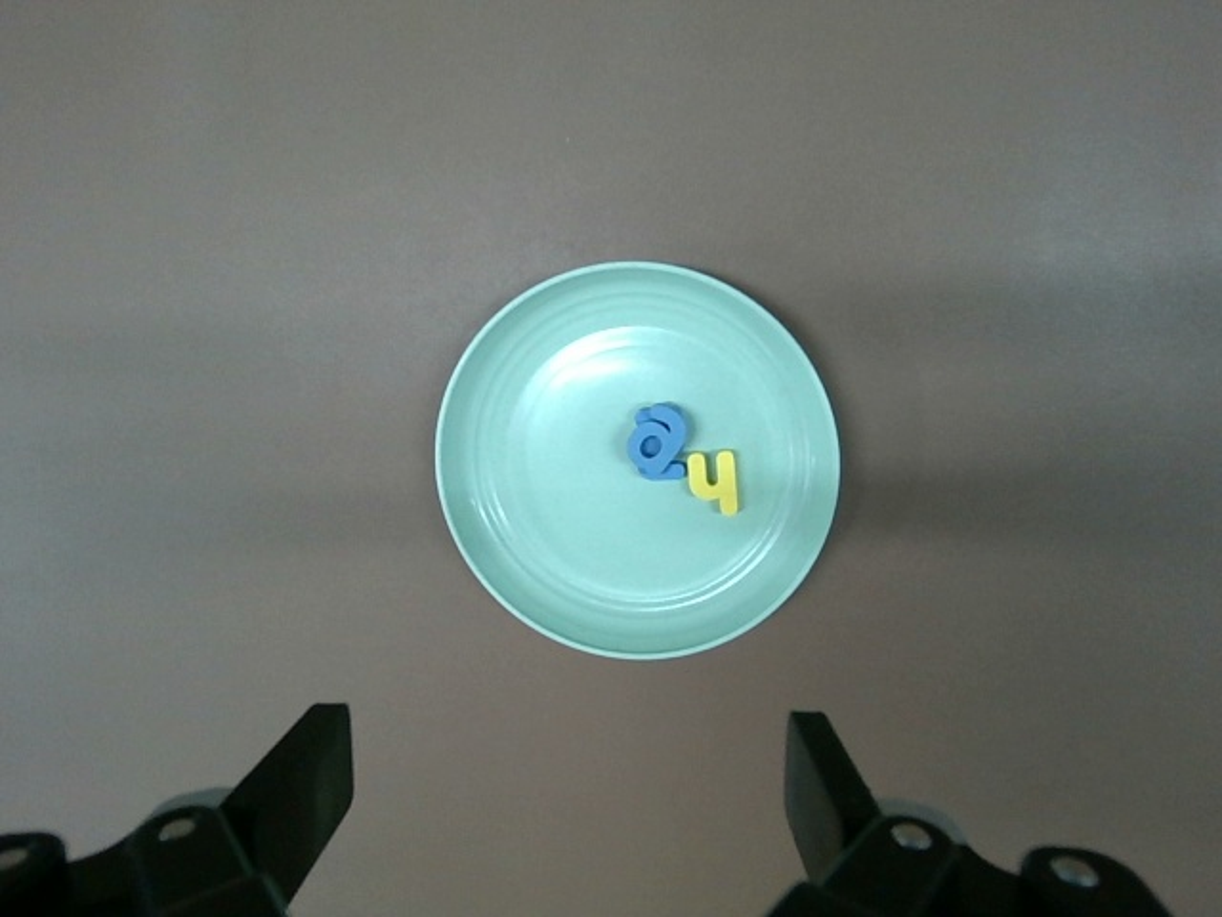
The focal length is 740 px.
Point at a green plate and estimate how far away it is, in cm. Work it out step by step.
Location: (631, 568)
Endpoints: (495, 318), (779, 603)
Apparent size = sqrt((779 - 495)^2 + (603 - 318)^2) = 402 px
Real size ≈ 19.7 cm
Depth = focal length * real size / apparent size = 740 * 19.7 / 402 = 36.3 cm
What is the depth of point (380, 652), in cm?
43.4
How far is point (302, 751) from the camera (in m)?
0.132
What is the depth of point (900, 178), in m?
0.341
